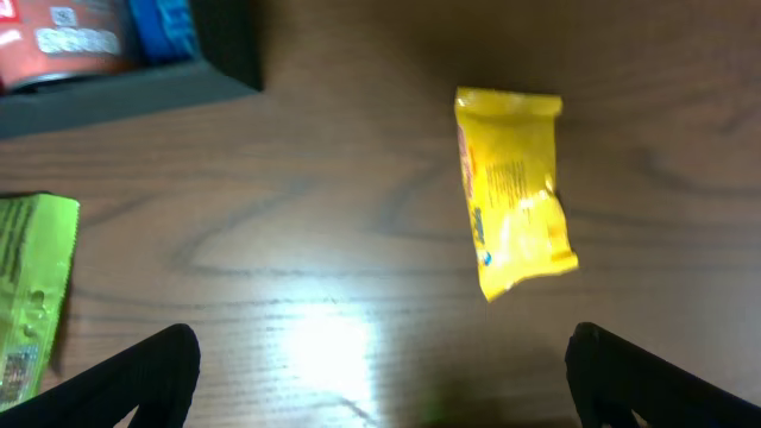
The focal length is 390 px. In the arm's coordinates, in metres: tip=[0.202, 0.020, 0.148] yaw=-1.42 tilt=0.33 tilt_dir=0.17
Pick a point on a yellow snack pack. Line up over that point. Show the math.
Yellow snack pack: pixel (505, 119)
Spot straight below the gripper: (380, 242)
Error right in the image ~ 0.074 m
Error up in the image ~ 0.077 m
Image right, in the arm's axes = (cos(yaw), sin(yaw)) = (cos(-1.42), sin(-1.42)) = (0.150, -0.989)
Image up, in the arm's axes = (-sin(yaw), cos(yaw)) = (0.989, 0.150)
Move = error right * image right + error up * image up = 0.074 * (0.150, -0.989) + 0.077 * (0.989, 0.150) = (0.087, -0.062) m
New position = tip + move = (0.202, 0.020) + (0.087, -0.062) = (0.289, -0.042) m
Distance to move = sqrt(0.087**2 + (-0.062)**2) = 0.107 m
Lined up before the move (within 0.02 m)? 0.107 >= 0.02, so no
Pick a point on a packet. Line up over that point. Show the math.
Packet: pixel (38, 218)
Spot straight below the gripper: (380, 242)
Error right in the image ~ -0.221 m
Error up in the image ~ 0.014 m
Image right, in the arm's axes = (cos(yaw), sin(yaw)) = (cos(-1.42), sin(-1.42)) = (0.150, -0.989)
Image up, in the arm's axes = (-sin(yaw), cos(yaw)) = (0.989, 0.150)
Move = error right * image right + error up * image up = -0.221 * (0.150, -0.989) + 0.014 * (0.989, 0.150) = (-0.019, 0.221) m
New position = tip + move = (0.202, 0.020) + (-0.019, 0.221) = (0.183, 0.241) m
Distance to move = sqrt((-0.019)**2 + 0.221**2) = 0.222 m
Lined up before the move (within 0.02 m)? 0.222 >= 0.02, so no
